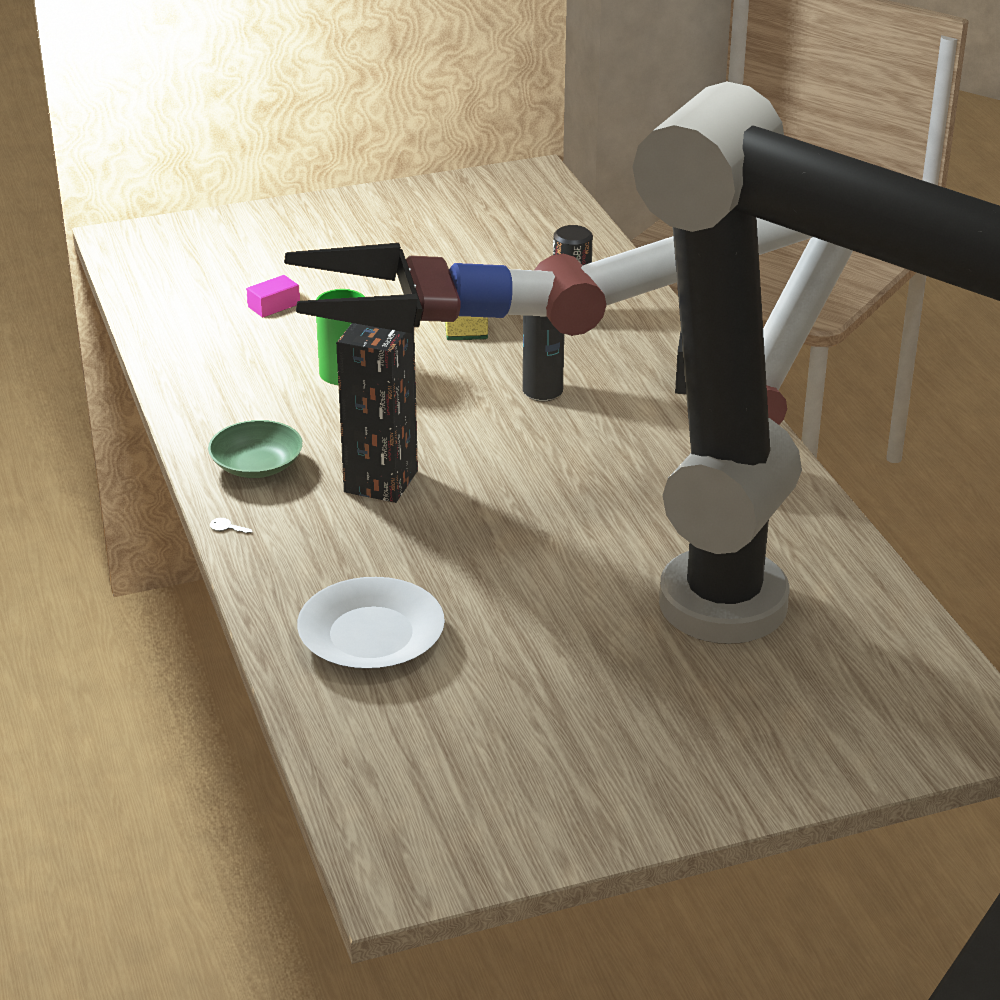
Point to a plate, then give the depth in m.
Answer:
(370, 622), 2.311 m

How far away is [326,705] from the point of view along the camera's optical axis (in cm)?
220.2

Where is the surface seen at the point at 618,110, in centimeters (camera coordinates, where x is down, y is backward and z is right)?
(-68.2, -363.9, 20.7)

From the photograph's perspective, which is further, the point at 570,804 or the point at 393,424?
the point at 393,424

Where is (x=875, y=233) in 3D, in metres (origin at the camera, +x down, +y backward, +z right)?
(-0.251, -1.955, 0.353)

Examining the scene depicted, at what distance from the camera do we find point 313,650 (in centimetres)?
224.6

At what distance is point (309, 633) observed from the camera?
227.7 cm

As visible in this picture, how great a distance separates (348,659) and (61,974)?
84.2cm

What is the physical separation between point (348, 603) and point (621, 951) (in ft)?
2.576

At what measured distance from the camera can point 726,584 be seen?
227.4 centimetres

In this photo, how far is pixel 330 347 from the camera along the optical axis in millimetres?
2699

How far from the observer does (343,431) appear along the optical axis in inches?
97.40

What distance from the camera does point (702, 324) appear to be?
2.111 meters

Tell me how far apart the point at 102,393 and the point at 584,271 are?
1.229 meters

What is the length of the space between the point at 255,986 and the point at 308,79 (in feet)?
4.306

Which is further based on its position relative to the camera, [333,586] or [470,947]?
[470,947]

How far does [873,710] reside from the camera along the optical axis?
2.196m

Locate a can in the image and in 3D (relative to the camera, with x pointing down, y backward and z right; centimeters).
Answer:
(542, 359), at (-17.9, -265.6, 5.4)

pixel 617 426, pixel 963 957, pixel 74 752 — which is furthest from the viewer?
pixel 74 752
